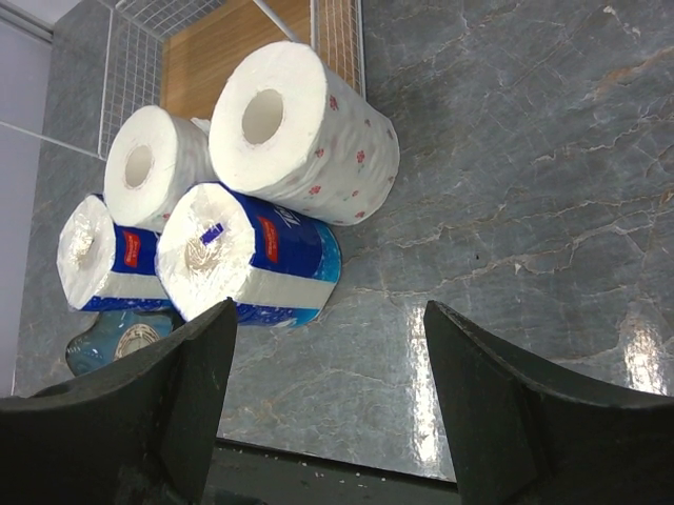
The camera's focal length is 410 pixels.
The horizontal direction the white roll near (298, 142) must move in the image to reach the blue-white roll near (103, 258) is left.
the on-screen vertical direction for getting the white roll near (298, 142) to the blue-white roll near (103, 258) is down
